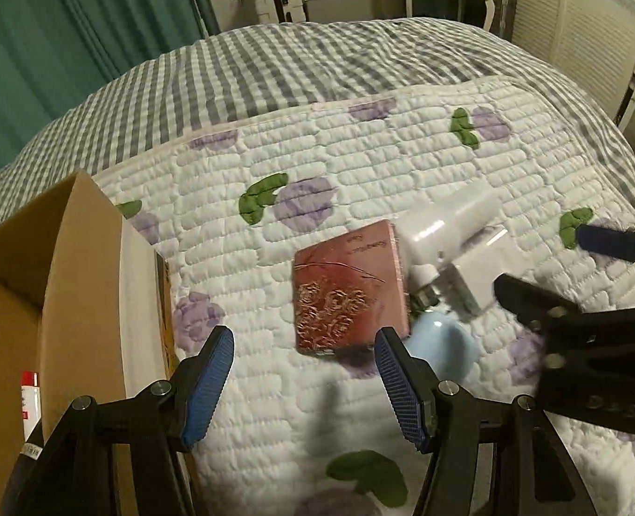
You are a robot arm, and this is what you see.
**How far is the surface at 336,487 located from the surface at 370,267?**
They're about 0.126 m apart.

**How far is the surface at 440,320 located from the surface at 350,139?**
They're about 0.156 m apart.

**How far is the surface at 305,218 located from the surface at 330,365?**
They're about 0.100 m apart.

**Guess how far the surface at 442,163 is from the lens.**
0.209 m.

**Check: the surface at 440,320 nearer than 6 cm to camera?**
no

